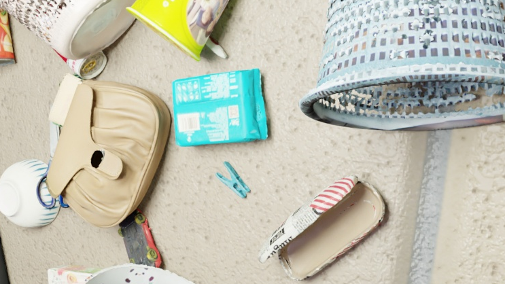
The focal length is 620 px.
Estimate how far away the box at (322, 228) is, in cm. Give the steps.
Edges: (260, 262), (364, 181)
Actual size ≈ 15.7 cm
Size in pixels = √((364 − 260)² + (262 − 181)²) = 132 px
Distance = focal length × actual size / size in pixels = 620 × 15.7 / 132 = 73.7 cm
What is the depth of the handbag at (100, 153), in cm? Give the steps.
Edges: (137, 86), (86, 221)
Actual size ≈ 20.4 cm
Size in pixels = √((137 − 86)² + (221 − 86)²) = 144 px
Distance = focal length × actual size / size in pixels = 620 × 20.4 / 144 = 87.8 cm
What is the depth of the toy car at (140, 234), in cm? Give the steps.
Edges: (137, 209), (160, 267)
Actual size ≈ 9.4 cm
Size in pixels = √((160 − 137)² + (267 − 209)²) = 62 px
Distance = focal length × actual size / size in pixels = 620 × 9.4 / 62 = 94.0 cm
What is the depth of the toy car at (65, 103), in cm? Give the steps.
Edges: (74, 75), (53, 123)
Actual size ≈ 8.2 cm
Size in pixels = √((74 − 53)² + (123 − 75)²) = 52 px
Distance = focal length × actual size / size in pixels = 620 × 8.2 / 52 = 97.8 cm
